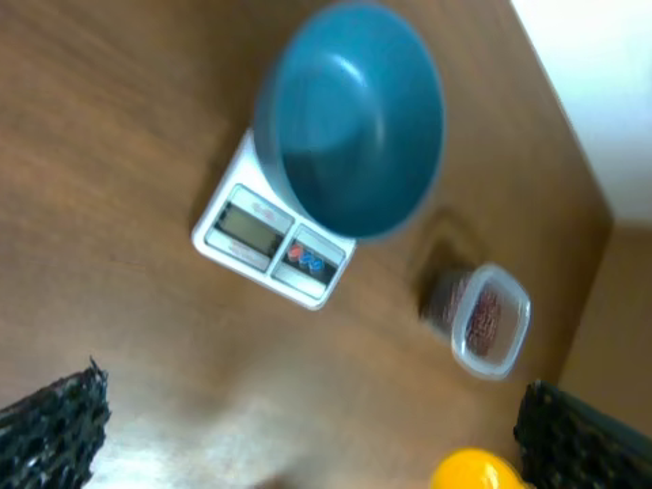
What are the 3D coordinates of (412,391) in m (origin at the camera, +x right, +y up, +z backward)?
(0.115, -0.197, -0.589)

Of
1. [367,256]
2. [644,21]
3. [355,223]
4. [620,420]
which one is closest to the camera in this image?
[355,223]

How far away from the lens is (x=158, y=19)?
314mm

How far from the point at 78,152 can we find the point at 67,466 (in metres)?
0.264

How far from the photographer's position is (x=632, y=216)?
3.179ft

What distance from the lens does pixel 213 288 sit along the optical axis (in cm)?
37.7

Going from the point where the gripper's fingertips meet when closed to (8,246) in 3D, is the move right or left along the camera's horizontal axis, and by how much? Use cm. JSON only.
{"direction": "left", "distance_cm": 20.1}

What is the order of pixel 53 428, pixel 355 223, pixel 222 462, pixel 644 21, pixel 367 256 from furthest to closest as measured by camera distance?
pixel 644 21 → pixel 367 256 → pixel 222 462 → pixel 355 223 → pixel 53 428

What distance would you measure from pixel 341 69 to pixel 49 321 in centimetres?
29.4

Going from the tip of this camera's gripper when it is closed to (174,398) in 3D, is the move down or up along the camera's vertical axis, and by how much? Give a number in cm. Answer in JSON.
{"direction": "down", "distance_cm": 9.6}

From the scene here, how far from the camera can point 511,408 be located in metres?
0.795

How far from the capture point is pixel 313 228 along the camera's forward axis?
0.407 m

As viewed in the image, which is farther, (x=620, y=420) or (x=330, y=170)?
(x=620, y=420)

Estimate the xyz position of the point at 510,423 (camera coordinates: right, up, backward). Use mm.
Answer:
(336, -327, -804)

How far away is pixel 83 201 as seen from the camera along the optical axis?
0.301m

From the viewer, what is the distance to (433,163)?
378 millimetres

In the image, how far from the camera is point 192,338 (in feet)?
1.217

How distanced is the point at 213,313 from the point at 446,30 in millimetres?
416

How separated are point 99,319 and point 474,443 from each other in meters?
0.640

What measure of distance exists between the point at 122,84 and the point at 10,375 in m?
0.212

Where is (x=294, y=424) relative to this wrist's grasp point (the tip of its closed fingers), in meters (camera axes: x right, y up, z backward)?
(-0.031, -0.155, -0.367)

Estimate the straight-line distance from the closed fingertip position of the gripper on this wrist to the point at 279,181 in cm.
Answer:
22.5

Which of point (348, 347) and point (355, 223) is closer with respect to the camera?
point (355, 223)

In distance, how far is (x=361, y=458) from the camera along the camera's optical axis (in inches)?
21.40

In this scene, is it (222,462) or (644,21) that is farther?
(644,21)

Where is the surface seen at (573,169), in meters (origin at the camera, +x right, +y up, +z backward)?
(0.456, 0.139, -0.812)

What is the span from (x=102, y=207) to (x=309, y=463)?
35.0 centimetres
